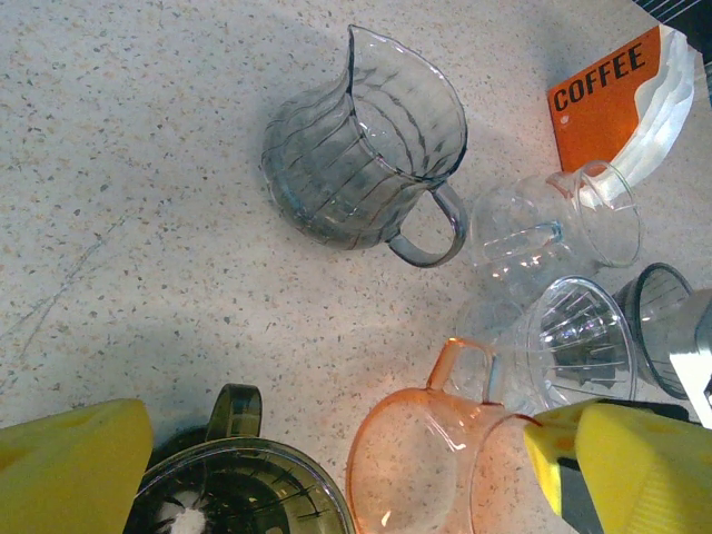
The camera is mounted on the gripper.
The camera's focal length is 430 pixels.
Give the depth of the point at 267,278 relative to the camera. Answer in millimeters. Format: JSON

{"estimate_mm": 266}

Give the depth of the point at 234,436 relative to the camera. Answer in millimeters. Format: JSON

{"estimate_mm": 169}

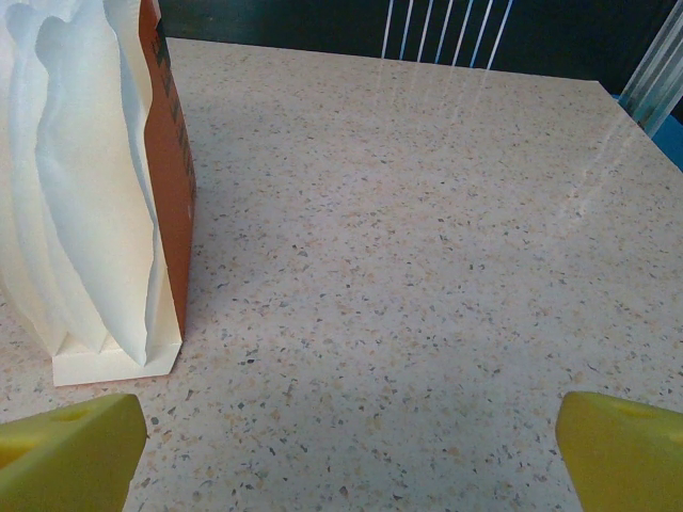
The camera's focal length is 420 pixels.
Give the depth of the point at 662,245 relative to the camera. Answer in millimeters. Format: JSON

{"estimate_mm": 265}

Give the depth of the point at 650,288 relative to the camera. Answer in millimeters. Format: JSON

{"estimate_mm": 238}

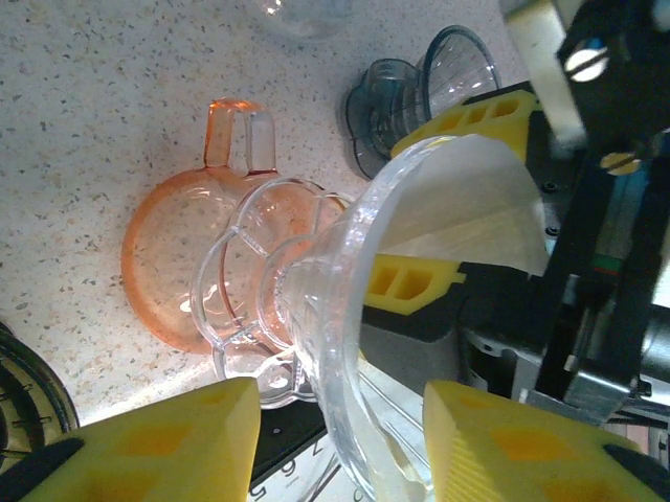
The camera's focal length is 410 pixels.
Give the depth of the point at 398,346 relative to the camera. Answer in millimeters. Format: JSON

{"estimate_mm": 114}

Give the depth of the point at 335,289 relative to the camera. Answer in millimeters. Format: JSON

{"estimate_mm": 92}

